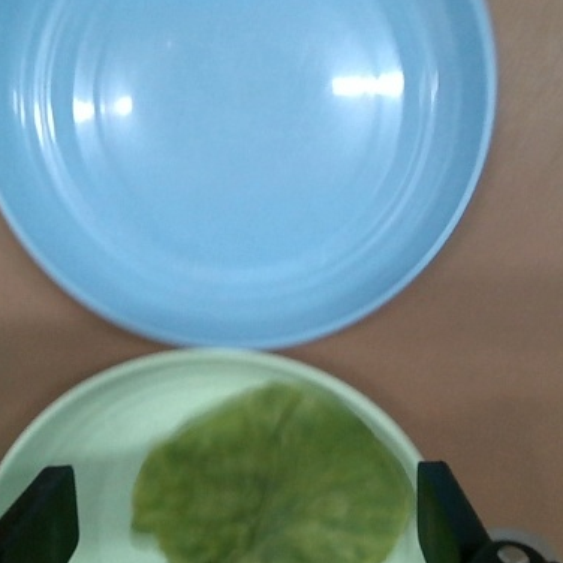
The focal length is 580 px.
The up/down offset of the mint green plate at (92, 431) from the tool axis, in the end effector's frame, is 2 cm down.
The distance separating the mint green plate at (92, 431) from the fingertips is 10 cm.
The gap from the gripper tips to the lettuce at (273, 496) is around 9 cm.
